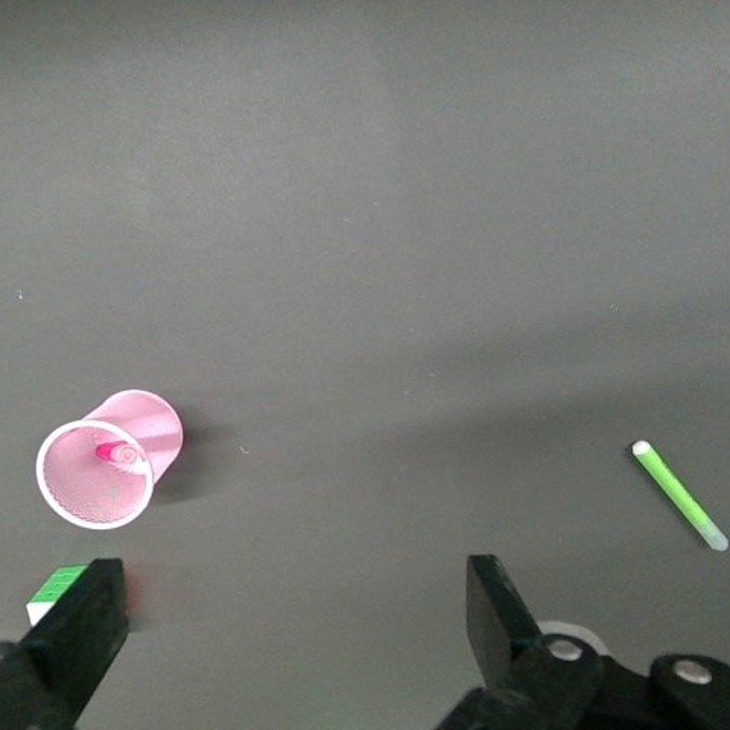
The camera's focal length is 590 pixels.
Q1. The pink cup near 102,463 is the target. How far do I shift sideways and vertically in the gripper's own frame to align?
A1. Left: 7.7 in, then down: 2.0 in.

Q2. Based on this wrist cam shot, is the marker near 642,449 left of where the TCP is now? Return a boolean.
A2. False

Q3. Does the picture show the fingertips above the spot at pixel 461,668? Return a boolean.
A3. True.

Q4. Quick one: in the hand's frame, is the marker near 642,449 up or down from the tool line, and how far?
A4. Down: 1.4 in.

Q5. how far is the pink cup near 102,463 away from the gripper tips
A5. 16.1 in.

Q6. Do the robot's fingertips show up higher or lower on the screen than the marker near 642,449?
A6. Lower.

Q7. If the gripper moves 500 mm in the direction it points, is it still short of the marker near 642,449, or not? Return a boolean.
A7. False

